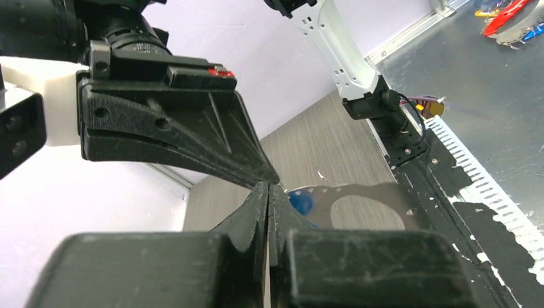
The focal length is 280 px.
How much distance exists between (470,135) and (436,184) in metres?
0.11

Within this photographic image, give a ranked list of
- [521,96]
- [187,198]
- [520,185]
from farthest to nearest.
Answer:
[187,198] → [521,96] → [520,185]

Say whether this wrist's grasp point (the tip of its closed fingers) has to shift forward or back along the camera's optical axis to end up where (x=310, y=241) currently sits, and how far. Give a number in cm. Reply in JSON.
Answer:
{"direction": "back", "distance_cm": 11.5}

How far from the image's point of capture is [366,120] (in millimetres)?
680

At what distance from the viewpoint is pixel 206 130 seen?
0.617 ft

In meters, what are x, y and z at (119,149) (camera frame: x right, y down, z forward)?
(-0.096, -0.004, 0.173)

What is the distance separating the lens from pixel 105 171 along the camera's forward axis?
880mm

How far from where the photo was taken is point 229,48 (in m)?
0.78

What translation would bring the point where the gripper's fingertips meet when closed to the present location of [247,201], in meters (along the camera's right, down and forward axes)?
(-0.008, 0.001, -0.035)

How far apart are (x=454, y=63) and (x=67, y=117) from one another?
0.70 m

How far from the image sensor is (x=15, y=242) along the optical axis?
0.62 m

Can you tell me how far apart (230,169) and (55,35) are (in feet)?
0.51

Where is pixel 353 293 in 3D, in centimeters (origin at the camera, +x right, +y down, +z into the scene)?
(0.9, 1.5, 3.0)

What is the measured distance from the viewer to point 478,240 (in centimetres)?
39.3

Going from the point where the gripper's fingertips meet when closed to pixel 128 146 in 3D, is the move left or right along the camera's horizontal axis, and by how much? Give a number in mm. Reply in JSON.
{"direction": "left", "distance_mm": 88}

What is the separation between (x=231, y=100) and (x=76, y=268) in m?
0.18

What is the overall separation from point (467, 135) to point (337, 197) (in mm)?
267

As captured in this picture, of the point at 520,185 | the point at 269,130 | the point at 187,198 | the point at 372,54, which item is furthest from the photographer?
the point at 187,198

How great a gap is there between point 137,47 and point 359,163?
0.52 m

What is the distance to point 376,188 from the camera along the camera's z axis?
0.55m

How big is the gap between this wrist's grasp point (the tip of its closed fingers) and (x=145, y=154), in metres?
0.09

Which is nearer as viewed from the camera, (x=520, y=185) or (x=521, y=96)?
(x=520, y=185)

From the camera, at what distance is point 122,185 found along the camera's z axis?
35.72 inches

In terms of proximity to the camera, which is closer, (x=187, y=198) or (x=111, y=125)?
(x=111, y=125)

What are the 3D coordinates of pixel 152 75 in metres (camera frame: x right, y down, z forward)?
(-0.078, -0.052, 0.180)

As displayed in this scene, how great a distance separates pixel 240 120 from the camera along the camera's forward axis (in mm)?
206

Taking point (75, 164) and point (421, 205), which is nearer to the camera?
point (421, 205)
